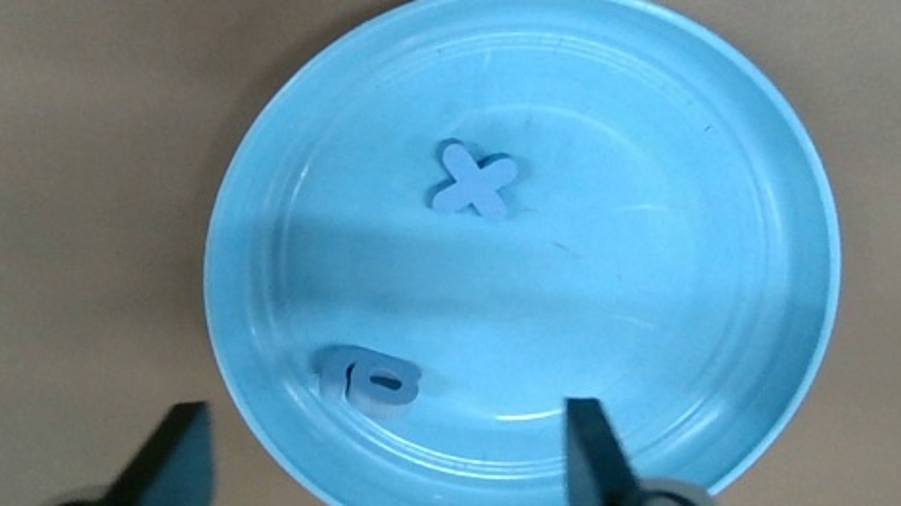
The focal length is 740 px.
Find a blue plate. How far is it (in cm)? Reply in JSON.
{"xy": [681, 269], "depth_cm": 24.9}
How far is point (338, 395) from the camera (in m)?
0.258
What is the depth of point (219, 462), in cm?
27.5
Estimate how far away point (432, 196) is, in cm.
24.3
